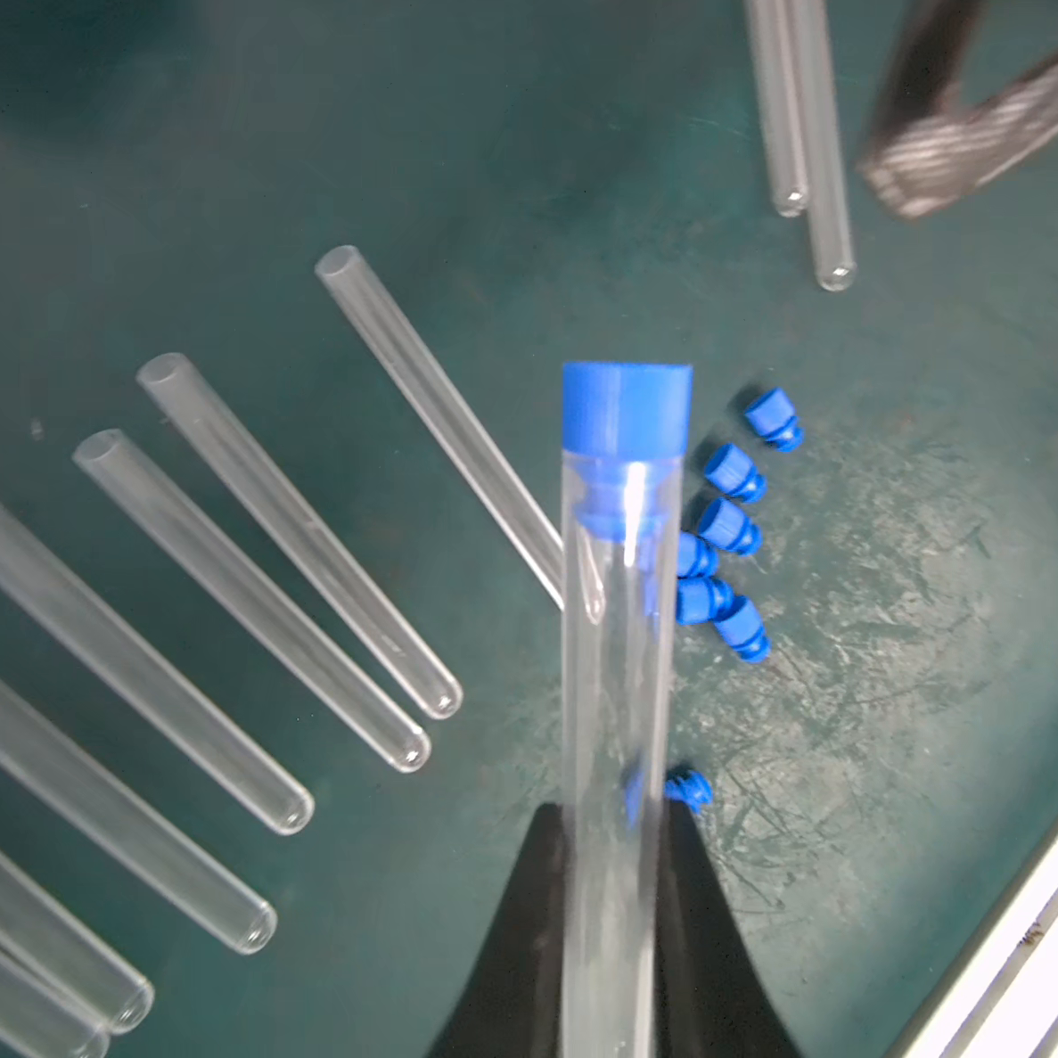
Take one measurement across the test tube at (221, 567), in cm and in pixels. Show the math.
Real size ≈ 15.4 cm
Opposite edges: (89, 438), (421, 764)
Size in pixels = √((421 − 89)² + (764 − 438)²) = 465 px
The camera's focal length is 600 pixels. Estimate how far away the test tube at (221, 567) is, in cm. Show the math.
Depth = focal length × real size / size in pixels = 600 × 15.4 / 465 = 19.9 cm
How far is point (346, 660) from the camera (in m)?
0.208
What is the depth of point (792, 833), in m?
0.225
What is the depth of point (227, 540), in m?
0.206
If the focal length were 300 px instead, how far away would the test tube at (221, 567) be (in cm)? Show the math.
Depth = focal length × real size / size in pixels = 300 × 15.4 / 465 = 9.9 cm
